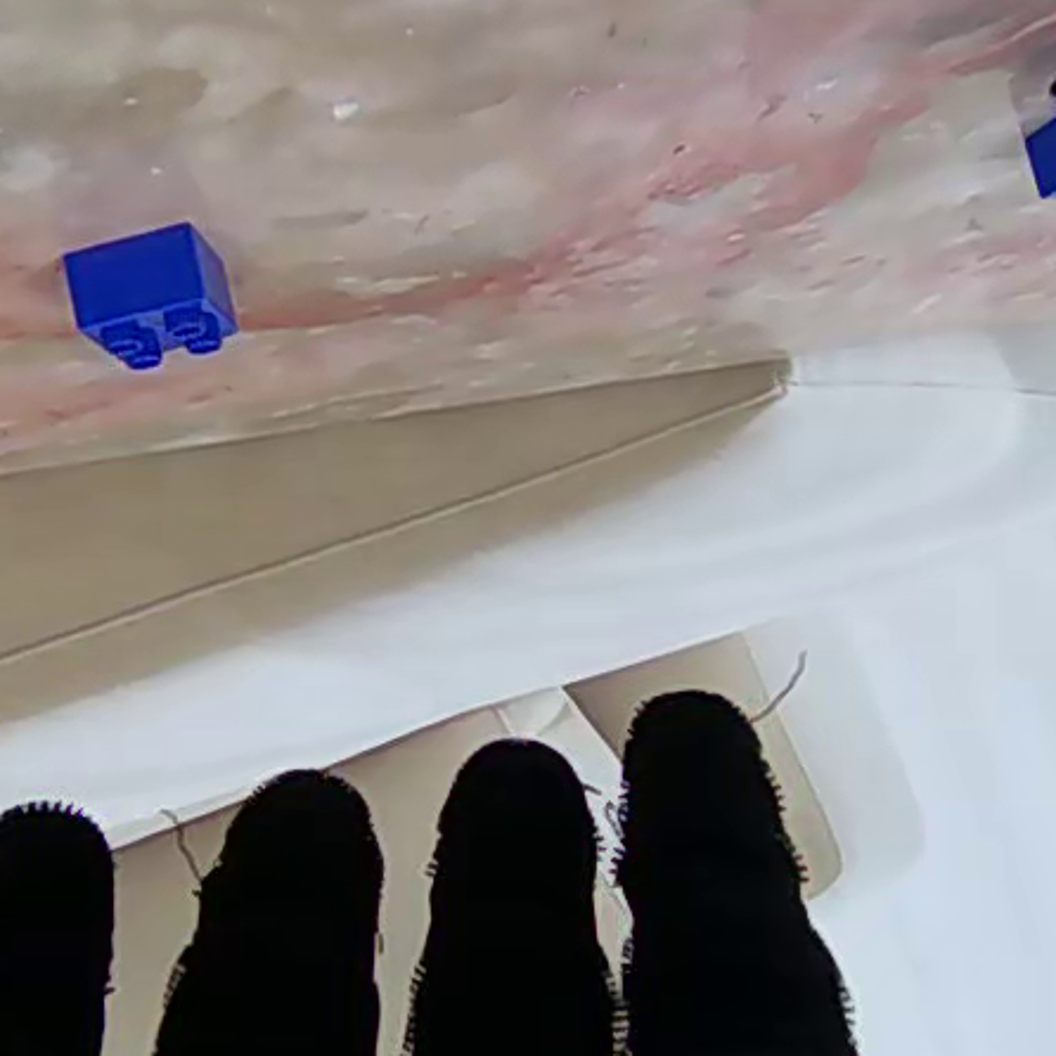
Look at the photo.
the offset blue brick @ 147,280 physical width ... 36 mm.
